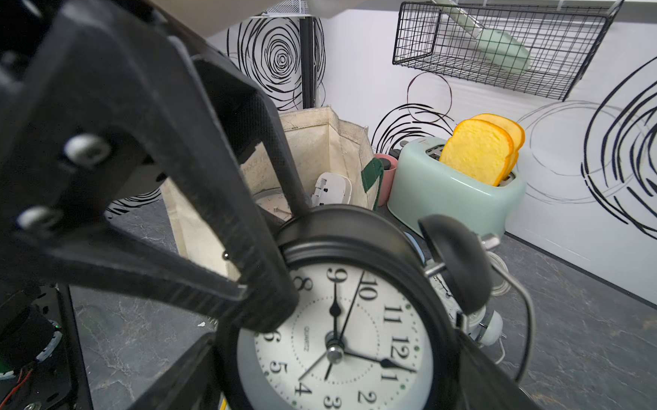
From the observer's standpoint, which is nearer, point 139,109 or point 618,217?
point 139,109

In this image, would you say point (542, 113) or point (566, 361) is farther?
point (542, 113)

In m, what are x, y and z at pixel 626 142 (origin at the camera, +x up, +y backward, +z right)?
(0.099, -0.417, 0.506)

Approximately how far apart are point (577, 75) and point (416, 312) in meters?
0.534

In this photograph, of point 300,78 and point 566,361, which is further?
point 300,78

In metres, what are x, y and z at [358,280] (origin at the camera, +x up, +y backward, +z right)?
(-0.022, -0.079, 0.009)

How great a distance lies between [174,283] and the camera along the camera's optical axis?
71 millimetres

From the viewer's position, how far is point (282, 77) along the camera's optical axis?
2.639 ft

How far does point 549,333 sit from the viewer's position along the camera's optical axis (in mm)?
397

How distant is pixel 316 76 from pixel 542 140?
0.670 m

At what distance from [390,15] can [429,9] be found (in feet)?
0.558

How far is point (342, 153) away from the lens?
0.477 m

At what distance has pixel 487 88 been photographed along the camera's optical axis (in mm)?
532

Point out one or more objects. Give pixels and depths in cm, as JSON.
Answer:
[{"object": "canvas bag", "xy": [322, 148], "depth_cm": 50.1}]

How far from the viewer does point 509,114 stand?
0.521 meters

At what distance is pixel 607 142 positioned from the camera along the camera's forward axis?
43.3cm

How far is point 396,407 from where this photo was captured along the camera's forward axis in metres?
0.083

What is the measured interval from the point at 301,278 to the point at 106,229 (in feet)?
0.189
